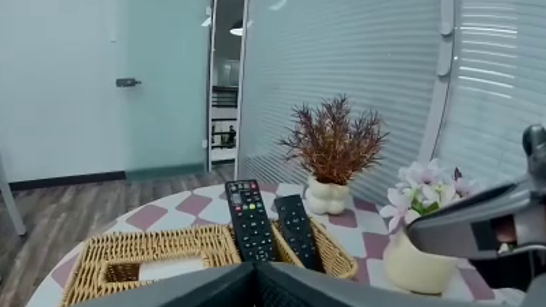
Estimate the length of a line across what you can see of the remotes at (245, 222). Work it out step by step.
Physical span ≈ 5.0 cm
Edges: (232, 226), (268, 217)
Span in the image = √((268 - 232)² + (226 - 217)²) = 37 px
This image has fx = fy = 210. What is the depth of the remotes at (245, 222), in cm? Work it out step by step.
Distance = focal length × physical span / span in the image = 210 × 5.0 / 37 = 28.4 cm
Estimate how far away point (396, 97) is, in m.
0.477
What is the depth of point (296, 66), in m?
0.812
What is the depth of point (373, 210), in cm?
49.7
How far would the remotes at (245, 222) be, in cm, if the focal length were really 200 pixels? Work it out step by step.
Distance = focal length × physical span / span in the image = 200 × 5.0 / 37 = 27.0 cm
